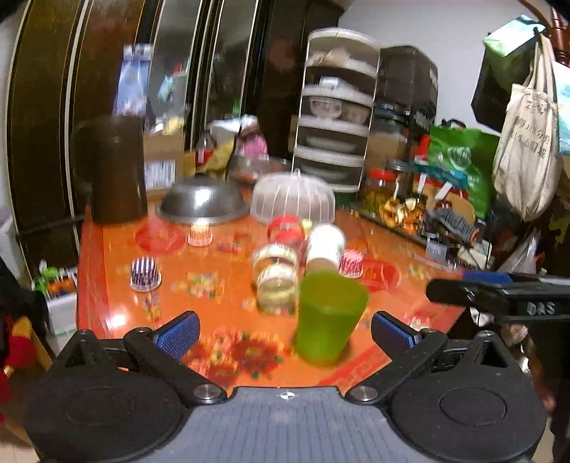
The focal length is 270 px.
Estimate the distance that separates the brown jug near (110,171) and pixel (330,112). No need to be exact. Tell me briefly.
approx 614 mm
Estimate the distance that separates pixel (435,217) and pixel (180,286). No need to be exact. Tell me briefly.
approx 652 mm
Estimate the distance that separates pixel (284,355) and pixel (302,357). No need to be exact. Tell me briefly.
approx 21 mm
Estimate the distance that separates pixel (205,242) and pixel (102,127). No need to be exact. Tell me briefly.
approx 371 mm
